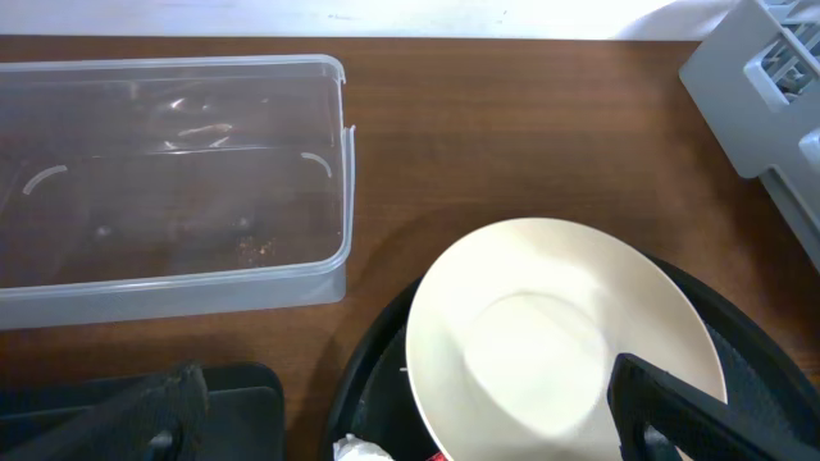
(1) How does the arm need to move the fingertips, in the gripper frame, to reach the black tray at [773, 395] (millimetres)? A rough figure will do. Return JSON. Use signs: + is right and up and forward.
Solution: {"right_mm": 277, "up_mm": -178, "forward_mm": 157}
